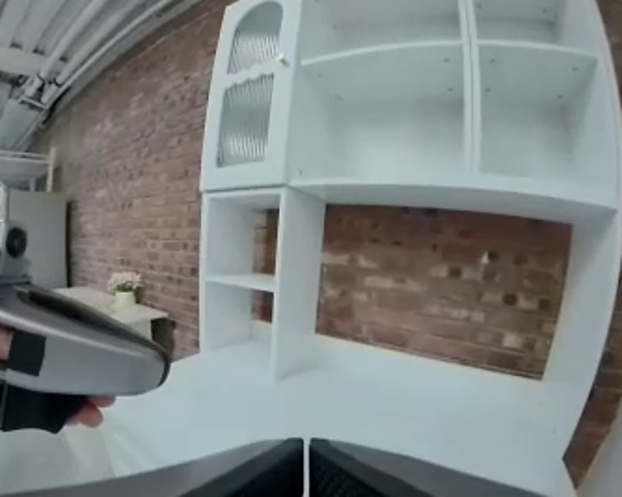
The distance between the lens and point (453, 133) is 72.1 centimeters.
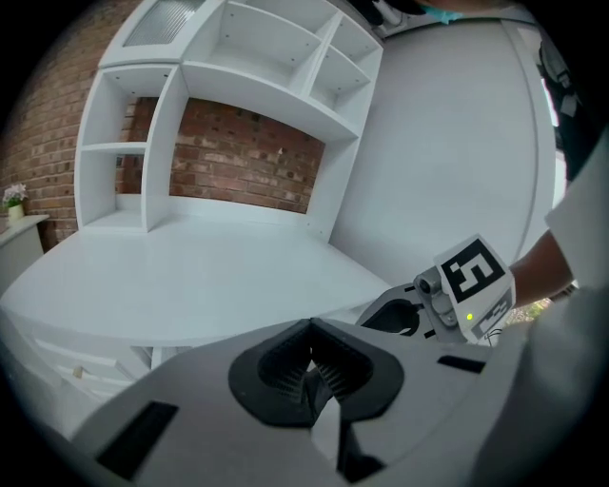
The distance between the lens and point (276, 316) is 22.5 centimeters.
